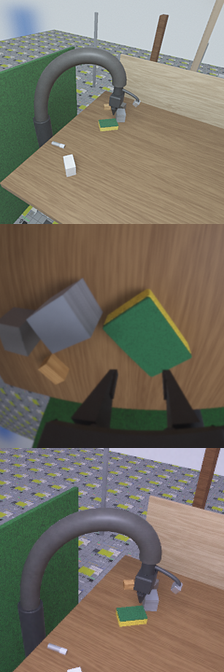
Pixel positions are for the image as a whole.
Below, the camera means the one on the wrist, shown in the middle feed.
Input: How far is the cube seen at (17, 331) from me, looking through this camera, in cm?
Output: 19.9 cm
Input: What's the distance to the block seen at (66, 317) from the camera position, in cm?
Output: 16.2 cm
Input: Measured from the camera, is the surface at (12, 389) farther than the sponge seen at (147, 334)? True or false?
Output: true
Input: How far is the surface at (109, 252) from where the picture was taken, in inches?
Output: 6.7 in
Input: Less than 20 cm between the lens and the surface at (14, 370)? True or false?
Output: false
